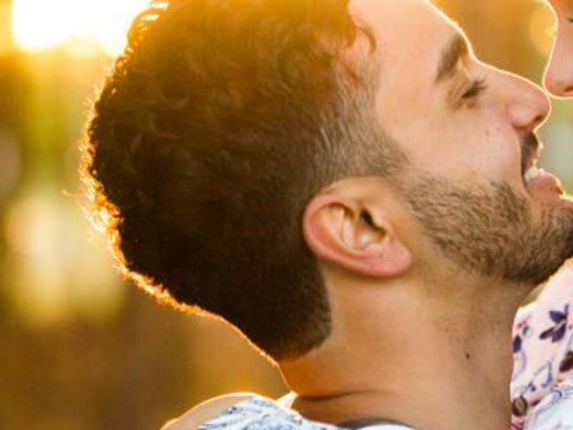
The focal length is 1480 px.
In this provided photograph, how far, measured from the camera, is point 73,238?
43095 mm

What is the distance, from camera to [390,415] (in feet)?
7.98

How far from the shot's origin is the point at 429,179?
254 cm

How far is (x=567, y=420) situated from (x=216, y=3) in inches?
42.8

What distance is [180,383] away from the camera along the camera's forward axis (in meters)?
15.8

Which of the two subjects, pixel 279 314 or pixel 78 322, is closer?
pixel 279 314

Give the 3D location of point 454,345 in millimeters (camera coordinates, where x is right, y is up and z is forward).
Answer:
(286, -224, 2514)

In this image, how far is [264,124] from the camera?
252 centimetres

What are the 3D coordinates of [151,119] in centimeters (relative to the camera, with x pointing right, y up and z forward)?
(-23, 16, 256)

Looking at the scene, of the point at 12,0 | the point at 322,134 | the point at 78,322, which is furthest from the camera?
the point at 78,322

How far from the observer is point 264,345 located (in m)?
2.59

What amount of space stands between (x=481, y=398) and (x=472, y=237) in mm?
277

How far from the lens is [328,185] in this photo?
2.52 metres

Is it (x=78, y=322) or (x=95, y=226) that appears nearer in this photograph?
(x=95, y=226)

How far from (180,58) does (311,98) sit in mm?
231

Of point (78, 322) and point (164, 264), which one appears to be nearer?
point (164, 264)

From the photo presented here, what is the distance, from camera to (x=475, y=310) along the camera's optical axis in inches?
101

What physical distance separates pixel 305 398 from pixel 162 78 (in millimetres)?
606

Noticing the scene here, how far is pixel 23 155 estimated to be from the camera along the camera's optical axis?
23953 mm

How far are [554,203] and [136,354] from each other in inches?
454

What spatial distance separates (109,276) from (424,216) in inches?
822

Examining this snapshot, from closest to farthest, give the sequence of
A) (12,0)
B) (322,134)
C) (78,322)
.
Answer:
(322,134), (12,0), (78,322)

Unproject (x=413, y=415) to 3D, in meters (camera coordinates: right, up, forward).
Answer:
(0.21, -0.33, 2.44)
